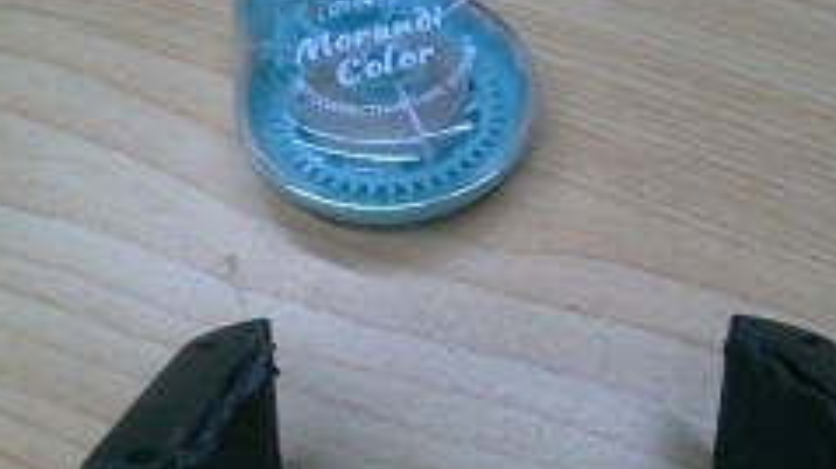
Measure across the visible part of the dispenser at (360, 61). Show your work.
Real span ≈ 5.0 cm
Endpoints: (243, 61), (526, 61)
Span in pixels = 526 − 243 = 283 px
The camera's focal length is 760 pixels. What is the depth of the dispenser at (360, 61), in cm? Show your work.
Depth = focal length × real span / span in pixels = 760 × 5.0 / 283 = 13.4 cm
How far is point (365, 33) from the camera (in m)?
0.129
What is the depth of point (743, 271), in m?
0.125
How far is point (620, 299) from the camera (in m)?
0.122
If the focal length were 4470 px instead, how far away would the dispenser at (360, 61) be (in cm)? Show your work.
Depth = focal length × real span / span in pixels = 4470 × 5.0 / 283 = 79.0 cm
